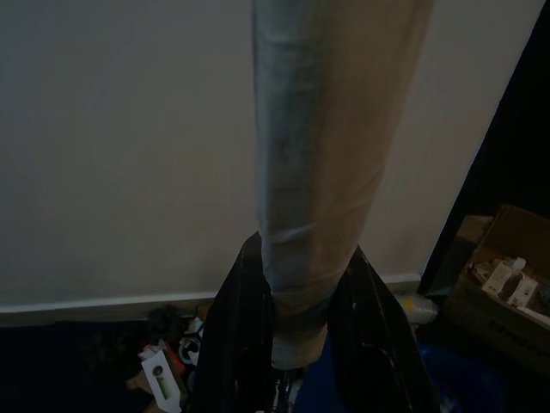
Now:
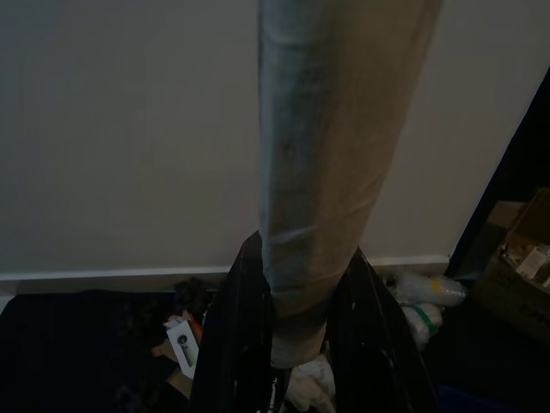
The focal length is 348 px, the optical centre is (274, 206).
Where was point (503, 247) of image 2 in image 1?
[470, 265]
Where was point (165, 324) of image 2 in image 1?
[140, 355]
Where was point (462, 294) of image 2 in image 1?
[434, 312]
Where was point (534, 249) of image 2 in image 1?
[501, 263]
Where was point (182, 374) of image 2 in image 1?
[158, 408]
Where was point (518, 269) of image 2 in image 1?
[486, 285]
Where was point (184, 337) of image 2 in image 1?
[159, 368]
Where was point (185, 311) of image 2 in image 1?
[160, 340]
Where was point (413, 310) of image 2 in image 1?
hidden
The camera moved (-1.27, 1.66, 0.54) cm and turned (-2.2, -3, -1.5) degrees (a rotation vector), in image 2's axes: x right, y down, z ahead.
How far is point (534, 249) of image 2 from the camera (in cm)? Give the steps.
Match in image 1: (501, 263)
Lens distortion: small
Without the rotation = (501, 263) rotated by (2.2, 3, 1.5) degrees = (525, 258)
Shift in x = 525 - 534 = -9 px, too small to triangulate
Depth by eye ≈ 56.8 cm
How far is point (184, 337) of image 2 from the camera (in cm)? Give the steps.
Match in image 1: (159, 368)
Lens distortion: small
Without the rotation = (159, 368) rotated by (2.2, 3, 1.5) degrees = (177, 347)
Shift in y = 347 - 337 = 10 px
Pixels from centre = 347 - 206 = 141 px
Depth = (focal length * move down - pixels from centre * move ahead) / shift = (348 * 1.66 - 141 * 0.54) / 10 = (577.68 - 76.14) / 10 = 501.54 / 10 = 50.2 cm
